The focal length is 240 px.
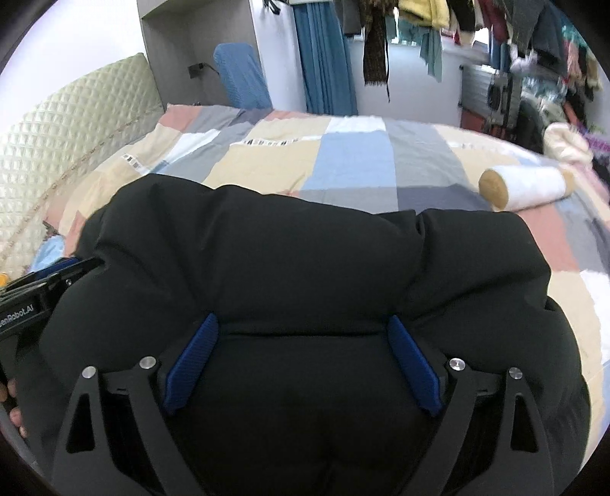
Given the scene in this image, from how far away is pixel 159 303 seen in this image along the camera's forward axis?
98 mm

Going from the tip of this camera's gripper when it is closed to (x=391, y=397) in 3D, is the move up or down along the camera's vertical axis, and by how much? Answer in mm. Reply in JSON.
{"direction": "down", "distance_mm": 17}

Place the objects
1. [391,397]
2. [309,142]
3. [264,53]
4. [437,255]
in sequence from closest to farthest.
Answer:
[391,397]
[437,255]
[309,142]
[264,53]

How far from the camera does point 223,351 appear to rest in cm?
9.7

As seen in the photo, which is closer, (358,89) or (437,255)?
(437,255)

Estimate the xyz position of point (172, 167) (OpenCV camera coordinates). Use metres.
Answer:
(-0.357, -0.231, 0.552)

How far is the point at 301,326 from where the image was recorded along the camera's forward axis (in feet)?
0.34

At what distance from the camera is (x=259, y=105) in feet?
3.22

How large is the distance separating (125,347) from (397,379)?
0.12 meters

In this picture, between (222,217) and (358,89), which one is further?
(358,89)

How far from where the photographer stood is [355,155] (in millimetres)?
450

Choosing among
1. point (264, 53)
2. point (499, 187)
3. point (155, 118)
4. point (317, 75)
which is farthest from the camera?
point (317, 75)

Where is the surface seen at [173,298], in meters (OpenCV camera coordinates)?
(-0.064, 0.023, 0.103)

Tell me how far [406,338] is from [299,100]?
6.326 feet

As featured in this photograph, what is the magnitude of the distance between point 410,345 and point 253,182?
0.41 m

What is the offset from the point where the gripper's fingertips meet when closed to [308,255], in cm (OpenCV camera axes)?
(0.2, -3.5, -2.6)

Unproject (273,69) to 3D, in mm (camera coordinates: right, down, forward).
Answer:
(-173, -1102, 1105)

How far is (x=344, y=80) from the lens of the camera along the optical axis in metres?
1.52

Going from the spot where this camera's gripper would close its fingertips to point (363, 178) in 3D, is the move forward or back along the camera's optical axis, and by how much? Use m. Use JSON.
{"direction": "forward", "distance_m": 0.261}

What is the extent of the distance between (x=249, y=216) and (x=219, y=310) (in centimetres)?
4.8

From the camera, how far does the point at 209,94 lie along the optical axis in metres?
1.15

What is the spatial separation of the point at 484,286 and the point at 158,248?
16.7 cm

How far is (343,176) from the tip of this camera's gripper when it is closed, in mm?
330

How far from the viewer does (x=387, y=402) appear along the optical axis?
0.07 meters

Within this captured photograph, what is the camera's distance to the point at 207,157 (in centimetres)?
54.6

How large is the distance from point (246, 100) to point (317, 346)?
1.09 meters

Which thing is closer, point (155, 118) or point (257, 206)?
point (257, 206)
